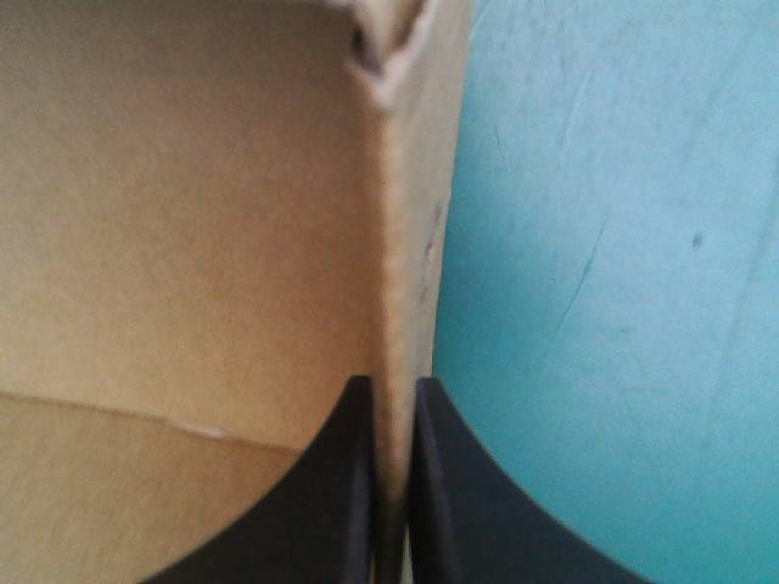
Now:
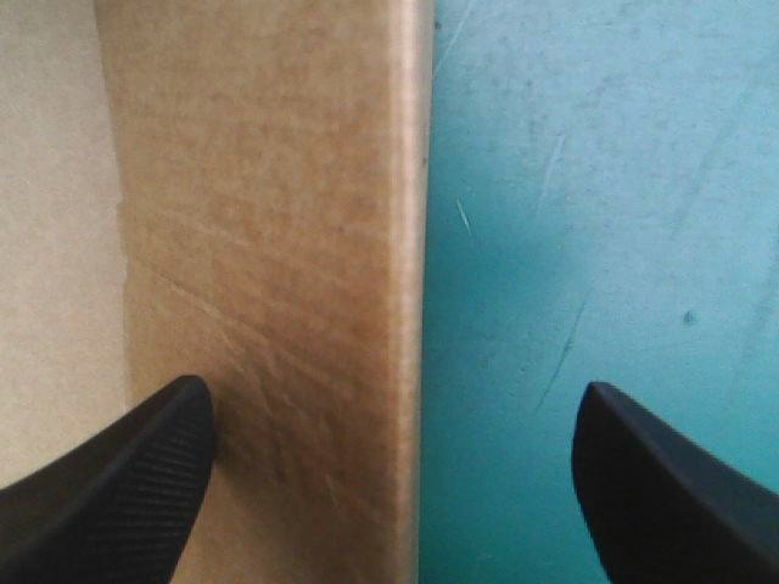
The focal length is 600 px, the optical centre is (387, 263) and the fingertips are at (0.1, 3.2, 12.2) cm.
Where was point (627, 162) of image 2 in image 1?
[644, 94]
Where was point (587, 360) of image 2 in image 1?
[605, 281]
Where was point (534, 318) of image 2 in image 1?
[560, 239]
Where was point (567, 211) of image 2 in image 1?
[592, 138]
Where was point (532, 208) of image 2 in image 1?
[560, 137]
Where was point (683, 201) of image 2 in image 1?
[691, 132]
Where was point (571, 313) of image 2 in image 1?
[592, 235]
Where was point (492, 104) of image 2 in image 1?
[531, 40]
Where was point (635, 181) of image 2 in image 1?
[651, 112]
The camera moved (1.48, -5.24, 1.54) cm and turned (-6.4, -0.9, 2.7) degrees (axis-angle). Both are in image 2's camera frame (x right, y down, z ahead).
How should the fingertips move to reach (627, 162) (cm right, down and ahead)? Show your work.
In image 1: (644, 94)
Lens distortion: small
Corrected for the turn = (644, 94) rotated by (6.4, 0.9, -2.7) degrees = (656, 5)
Disparity in y = 5 - 162 = -157 px
Pixels from centre = 5 - 263 = -258 px
Depth = (focal length · move down - pixels from centre · move ahead) / disparity = (600 · (-5.24) - (-258) · 1.54) / (-157) = (-3144 - (-397.32)) / (-157) = -2746.68 / (-157) = 17.5 cm
Right of the camera = (x - centre x) · depth / focal length = (627 - 387) · 17.5 / 600 = 7.0 cm
Down from the camera = (y - centre y) · depth / focal length = (162 - 263) · 17.5 / 600 = -2.9 cm
From the fingertips = (right, down, depth) - fingertips = (7.0, -2.9, 17.5) - (0.1, 3.2, 12.2) = (6.9, -6.1, 5.3) cm
Is that point where the fingertips would close? no
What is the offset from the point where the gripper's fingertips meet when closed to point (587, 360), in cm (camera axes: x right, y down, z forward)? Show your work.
In image 1: (605, 281)
Lens distortion: small
Corrected for the turn = (605, 281) rotated by (6.4, 0.9, -2.7) degrees = (616, 203)
Disparity in y = 203 - 360 = -157 px
Pixels from centre = 203 - 263 = -60 px
Depth = (focal length · move down - pixels from centre · move ahead) / disparity = (600 · (-5.24) - (-60) · 1.54) / (-157) = (-3144 - (-92.4)) / (-157) = -3051.6 / (-157) = 19.4 cm
Right of the camera = (x - centre x) · depth / focal length = (587 - 387) · 19.4 / 600 = 6.5 cm
Down from the camera = (y - centre y) · depth / focal length = (360 - 263) · 19.4 / 600 = 3.1 cm
From the fingertips = (right, down, depth) - fingertips = (6.5, 3.1, 19.4) - (0.1, 3.2, 12.2) = (6.4, -0.1, 7.2) cm
Is that point where the fingertips would close? no
